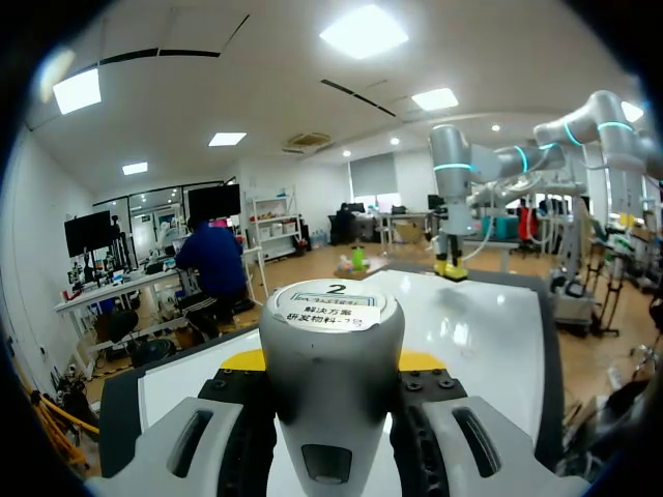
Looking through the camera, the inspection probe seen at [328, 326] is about 2.5 inches away.
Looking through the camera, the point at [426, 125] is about 133.5 inches away.
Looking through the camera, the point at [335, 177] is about 241.5 inches away.
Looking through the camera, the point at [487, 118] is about 102.0 inches away.
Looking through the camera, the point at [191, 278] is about 63.8 inches away.
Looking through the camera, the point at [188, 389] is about 10.6 inches away.
